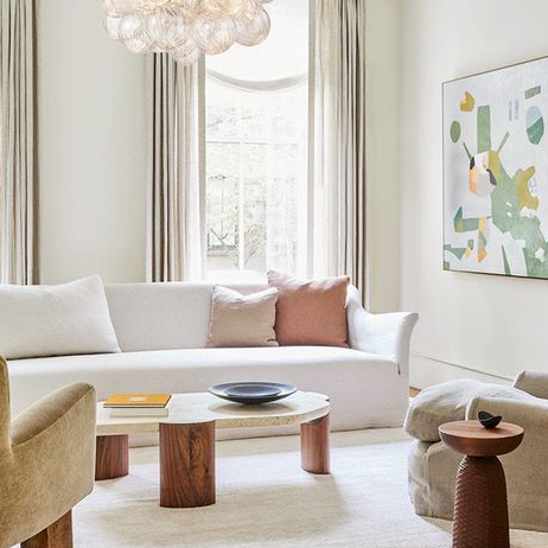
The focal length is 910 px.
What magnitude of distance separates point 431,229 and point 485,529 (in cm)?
327

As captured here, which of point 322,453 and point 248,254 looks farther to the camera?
point 248,254

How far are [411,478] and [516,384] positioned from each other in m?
0.74

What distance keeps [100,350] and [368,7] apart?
3171mm

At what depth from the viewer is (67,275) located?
5704 mm

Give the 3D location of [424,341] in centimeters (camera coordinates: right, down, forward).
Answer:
(100, 45, 622)

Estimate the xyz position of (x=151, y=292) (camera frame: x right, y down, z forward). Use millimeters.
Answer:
(-722, 108, 5331)

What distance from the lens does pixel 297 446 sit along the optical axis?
4.63 meters

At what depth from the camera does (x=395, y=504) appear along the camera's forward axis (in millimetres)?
3692

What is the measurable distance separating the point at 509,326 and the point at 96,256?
2.55 m

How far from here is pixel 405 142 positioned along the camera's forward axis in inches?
254

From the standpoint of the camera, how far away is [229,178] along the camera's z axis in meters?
6.24

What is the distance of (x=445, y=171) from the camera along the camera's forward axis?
5.90 metres

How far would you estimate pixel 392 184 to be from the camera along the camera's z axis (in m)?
6.55

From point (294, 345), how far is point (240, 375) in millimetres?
634

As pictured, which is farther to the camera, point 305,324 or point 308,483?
point 305,324

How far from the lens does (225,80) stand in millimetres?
6116

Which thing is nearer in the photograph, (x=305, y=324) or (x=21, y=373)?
(x=21, y=373)

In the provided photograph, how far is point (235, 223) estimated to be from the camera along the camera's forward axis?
20.6 ft

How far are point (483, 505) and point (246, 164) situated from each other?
361 centimetres

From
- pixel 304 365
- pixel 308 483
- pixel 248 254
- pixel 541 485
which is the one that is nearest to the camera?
pixel 541 485

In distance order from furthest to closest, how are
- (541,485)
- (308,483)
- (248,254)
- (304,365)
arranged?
(248,254) > (304,365) > (308,483) > (541,485)

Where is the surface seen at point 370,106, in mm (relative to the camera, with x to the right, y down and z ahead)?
(685, -1192, 6460)
